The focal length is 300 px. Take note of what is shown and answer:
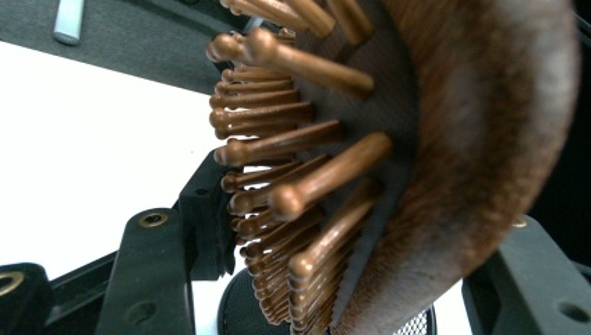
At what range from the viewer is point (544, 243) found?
6.8 centimetres

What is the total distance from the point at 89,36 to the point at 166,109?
1.13 m

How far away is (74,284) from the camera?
2.65 inches

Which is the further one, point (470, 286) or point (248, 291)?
point (248, 291)

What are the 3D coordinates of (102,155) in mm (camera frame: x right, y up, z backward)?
(-134, 8, -208)

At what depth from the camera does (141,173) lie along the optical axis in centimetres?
21.9

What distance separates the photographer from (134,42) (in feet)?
4.06

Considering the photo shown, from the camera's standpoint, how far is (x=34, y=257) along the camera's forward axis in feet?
0.51

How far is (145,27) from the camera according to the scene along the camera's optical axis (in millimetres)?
1336

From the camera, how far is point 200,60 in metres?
1.44

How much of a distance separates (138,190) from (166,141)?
0.07m

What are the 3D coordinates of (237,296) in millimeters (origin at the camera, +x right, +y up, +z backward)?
(-38, -85, -199)

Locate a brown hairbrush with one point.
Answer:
(431, 161)

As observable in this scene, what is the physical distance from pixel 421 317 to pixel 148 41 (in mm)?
1472

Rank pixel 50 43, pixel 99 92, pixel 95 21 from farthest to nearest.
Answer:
pixel 95 21 → pixel 50 43 → pixel 99 92

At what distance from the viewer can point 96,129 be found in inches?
9.15

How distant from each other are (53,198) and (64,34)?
1158 mm

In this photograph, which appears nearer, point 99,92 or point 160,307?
point 160,307
